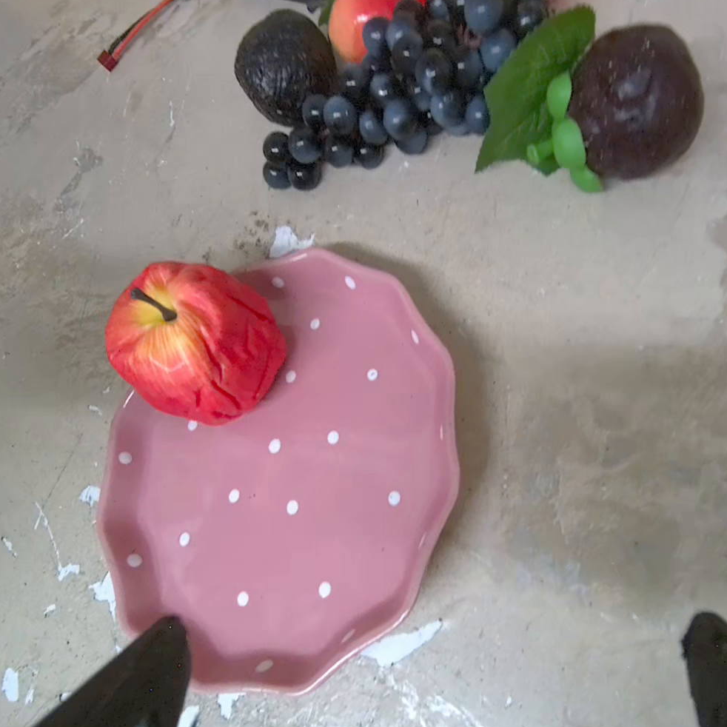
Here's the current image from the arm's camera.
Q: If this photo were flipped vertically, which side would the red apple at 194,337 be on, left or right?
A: left
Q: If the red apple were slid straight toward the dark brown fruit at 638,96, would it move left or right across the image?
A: right
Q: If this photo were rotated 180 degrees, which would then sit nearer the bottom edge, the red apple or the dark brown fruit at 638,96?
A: the dark brown fruit
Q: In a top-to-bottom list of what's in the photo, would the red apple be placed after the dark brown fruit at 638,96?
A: yes
